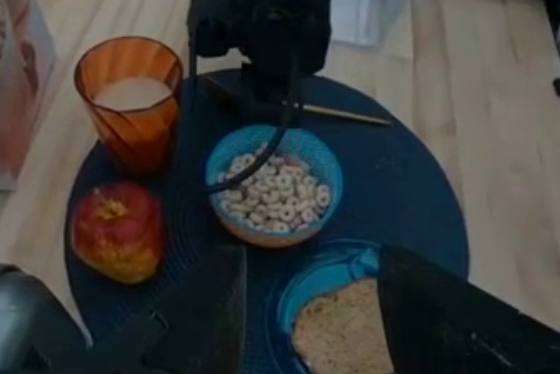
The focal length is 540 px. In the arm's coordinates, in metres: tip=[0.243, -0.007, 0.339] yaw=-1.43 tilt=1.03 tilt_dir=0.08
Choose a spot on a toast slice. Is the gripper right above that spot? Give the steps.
Toast slice: at (337, 336)
Going straight down, the gripper lands: below the image
Offset right in the image ≈ 0.077 m
Offset up in the image ≈ 0.128 m
Image right, in the arm's axes = (cos(yaw), sin(yaw)) = (cos(-1.43), sin(-1.43)) = (0.140, -0.990)
Image up, in the arm's axes = (-sin(yaw), cos(yaw)) = (0.990, 0.140)
Move = offset right × image right + offset up × image up = 0.077 × (0.140, -0.990) + 0.128 × (0.990, 0.140) = (0.138, -0.058) m
Goal = tip + move = (0.243, -0.007) + (0.138, -0.058) = (0.381, -0.065) m
Distance to move = √(0.138² + (-0.058)²) = 0.150 m
Lined up (within 0.02 m)? 0.150 ≥ 0.02, so no
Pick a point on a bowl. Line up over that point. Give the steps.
Bowl: at (299, 144)
Going straight down, the gripper lands: below the image
Offset right in the image ≈ 0.042 m
Offset up in the image ≈ 0.296 m
Image right, in the arm's axes = (cos(yaw), sin(yaw)) = (cos(-1.43), sin(-1.43)) = (0.140, -0.990)
Image up, in the arm's axes = (-sin(yaw), cos(yaw)) = (0.990, 0.140)
Move = offset right × image right + offset up × image up = 0.042 × (0.140, -0.990) + 0.296 × (0.990, 0.140) = (0.299, 0.000) m
Goal = tip + move = (0.243, -0.007) + (0.299, 0.000) = (0.542, -0.007) m
Distance to move = √(0.299² + 0.000²) = 0.299 m
Lined up already (within 0.02 m)? 0.299 ≥ 0.02, so no
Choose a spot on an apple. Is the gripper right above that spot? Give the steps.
Apple: at (119, 222)
Going straight down, the gripper lands: below the image
Offset right in the image ≈ -0.103 m
Offset up in the image ≈ 0.179 m
Image right, in the arm's axes = (cos(yaw), sin(yaw)) = (cos(-1.43), sin(-1.43)) = (0.140, -0.990)
Image up, in the arm's axes = (-sin(yaw), cos(yaw)) = (0.990, 0.140)
Move = offset right × image right + offset up × image up = -0.103 × (0.140, -0.990) + 0.179 × (0.990, 0.140) = (0.163, 0.127) m
Goal = tip + move = (0.243, -0.007) + (0.163, 0.127) = (0.406, 0.120) m
Distance to move = √(0.163² + 0.127²) = 0.207 m
Lined up (within 0.02 m)? 0.207 ≥ 0.02, so no
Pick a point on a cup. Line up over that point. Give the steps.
Cup: at (129, 69)
Going straight down, the gripper lands: below the image
Offset right in the image ≈ -0.120 m
Offset up in the image ≈ 0.338 m
Image right, in the arm's axes = (cos(yaw), sin(yaw)) = (cos(-1.43), sin(-1.43)) = (0.140, -0.990)
Image up, in the arm's axes = (-sin(yaw), cos(yaw)) = (0.990, 0.140)
Move = offset right × image right + offset up × image up = -0.120 × (0.140, -0.990) + 0.338 × (0.990, 0.140) = (0.318, 0.166) m
Goal = tip + move = (0.243, -0.007) + (0.318, 0.166) = (0.561, 0.159) m
Distance to move = √(0.318² + 0.166²) = 0.359 m
Lined up already (within 0.02 m)? 0.359 ≥ 0.02, so no
